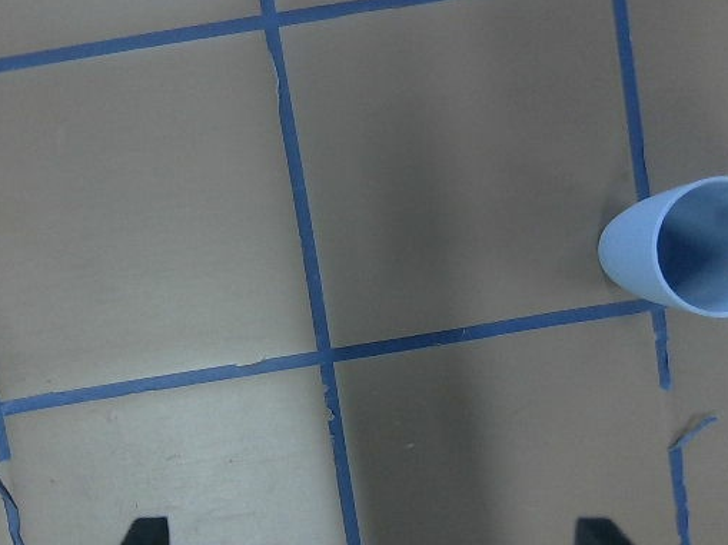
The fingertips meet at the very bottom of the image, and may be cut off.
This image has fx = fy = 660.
<question>What planar move lines the claw up with the blue cup at (678, 249), no forward motion, in centimeters?</question>
<answer>right: 24.3 and up: 5.5</answer>
<question>How much more forward travel do the fingers need to be level with the blue cup at (678, 249), in centimeters? Number only.</question>
<answer>32.1</answer>
